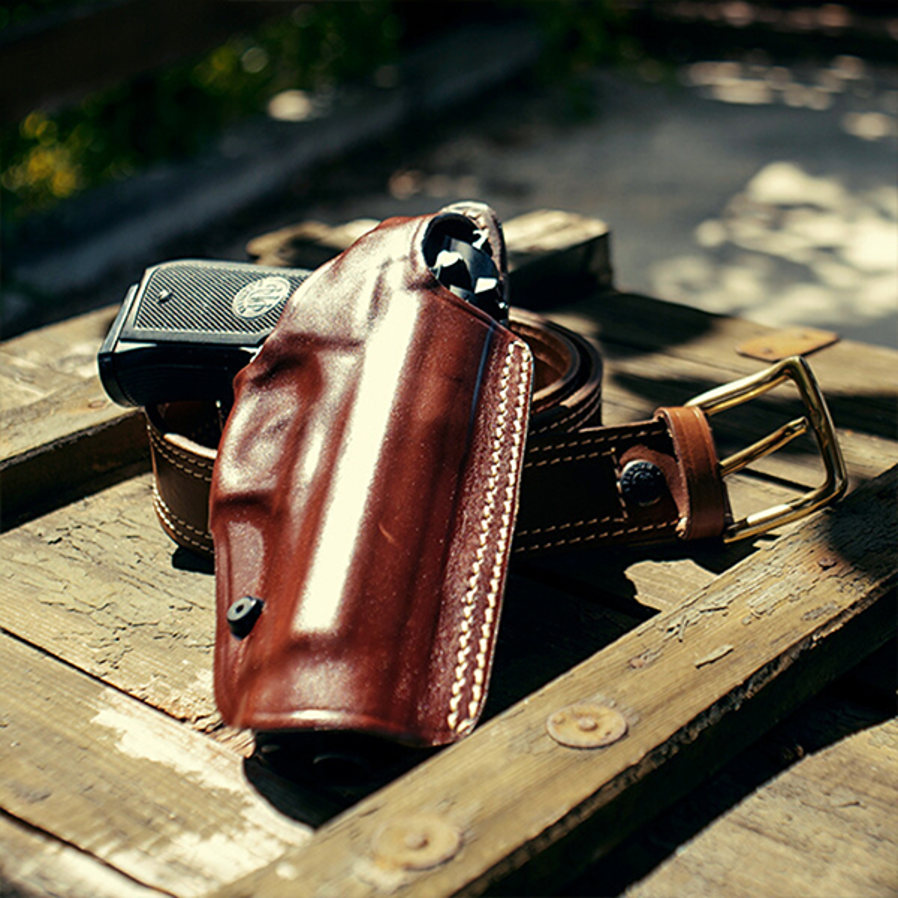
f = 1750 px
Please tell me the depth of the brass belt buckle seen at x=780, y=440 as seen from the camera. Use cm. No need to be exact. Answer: The depth is 59 cm.
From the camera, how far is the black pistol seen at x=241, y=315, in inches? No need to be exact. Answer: Looks like 24 in.
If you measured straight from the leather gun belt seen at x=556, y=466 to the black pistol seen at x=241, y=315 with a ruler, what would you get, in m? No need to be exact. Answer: I'd say 0.12 m.
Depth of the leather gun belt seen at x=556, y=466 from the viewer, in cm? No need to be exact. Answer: Maybe 58 cm.
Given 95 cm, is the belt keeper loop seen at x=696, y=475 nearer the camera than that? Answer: yep
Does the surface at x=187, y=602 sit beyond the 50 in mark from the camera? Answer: nope
